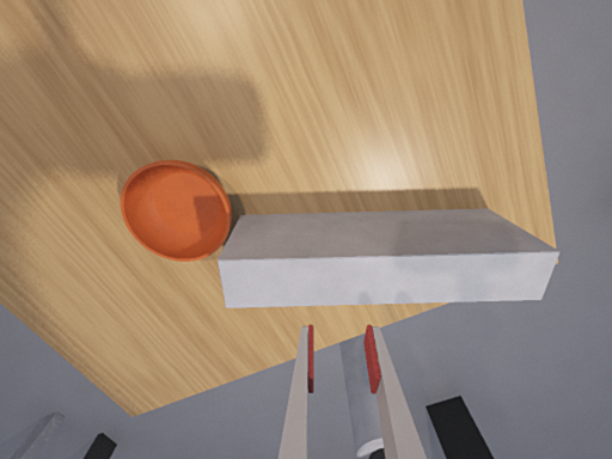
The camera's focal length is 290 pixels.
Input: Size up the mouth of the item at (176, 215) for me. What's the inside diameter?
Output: around 9 centimetres
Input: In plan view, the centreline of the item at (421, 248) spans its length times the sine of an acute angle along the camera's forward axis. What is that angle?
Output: around 1 deg
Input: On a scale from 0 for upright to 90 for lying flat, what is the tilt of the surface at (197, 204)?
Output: around 90 deg
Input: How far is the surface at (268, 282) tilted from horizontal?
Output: around 0 deg
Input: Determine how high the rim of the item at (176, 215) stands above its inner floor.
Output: around 3 centimetres
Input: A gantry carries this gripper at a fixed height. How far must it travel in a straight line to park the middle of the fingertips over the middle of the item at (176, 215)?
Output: around 13 centimetres
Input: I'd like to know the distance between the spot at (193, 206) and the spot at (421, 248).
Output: around 22 centimetres
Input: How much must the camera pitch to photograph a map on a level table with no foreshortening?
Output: around 25 deg
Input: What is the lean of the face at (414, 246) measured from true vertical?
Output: around 0 deg
